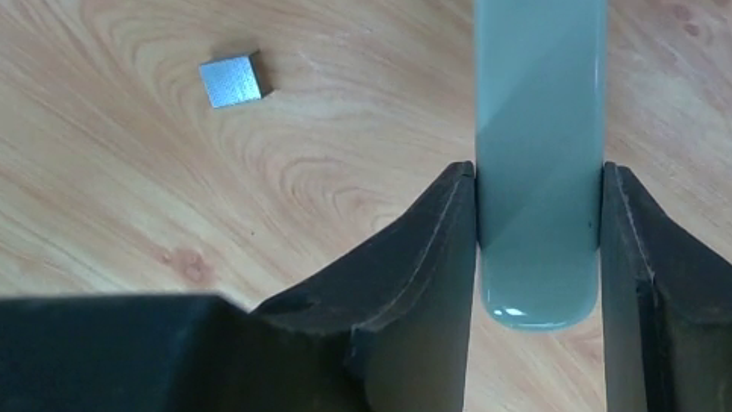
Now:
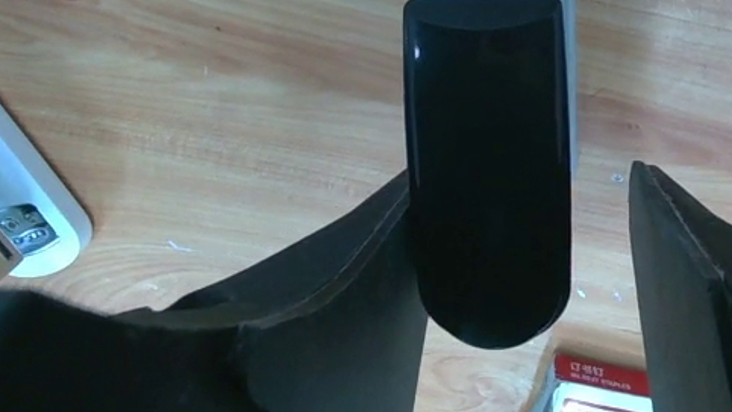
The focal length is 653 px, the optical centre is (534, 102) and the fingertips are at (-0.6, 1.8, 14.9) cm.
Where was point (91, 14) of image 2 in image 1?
[697, 53]
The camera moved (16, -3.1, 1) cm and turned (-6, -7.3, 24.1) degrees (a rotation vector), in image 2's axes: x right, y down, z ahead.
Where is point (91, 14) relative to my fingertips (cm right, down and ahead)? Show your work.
Same point in image 1: (697, 53)
Lens distortion: small
Corrected for the turn = (697, 53) rotated by (6, 7.3, -24.1) degrees = (739, -102)
Disparity in x = 739 − 91 = 648 px
Pixels from centre = 739 − 534 = 205 px
Depth = (focal length × move right − pixels from centre × move ahead) ÷ disparity = (653 × 16 − 205 × 1) ÷ 648 = (10448 − 205) ÷ 648 = 10243 ÷ 648 = 15.8 cm
Right of the camera ≈ -10.9 cm
Down from the camera ≈ -2.1 cm
Offset = (right, down, depth) − fingertips = (-10.9, -2.1, 15.8) − (-0.6, 1.8, 14.9) = (-10.3, -3.9, 0.9) cm
Between the fingers? no
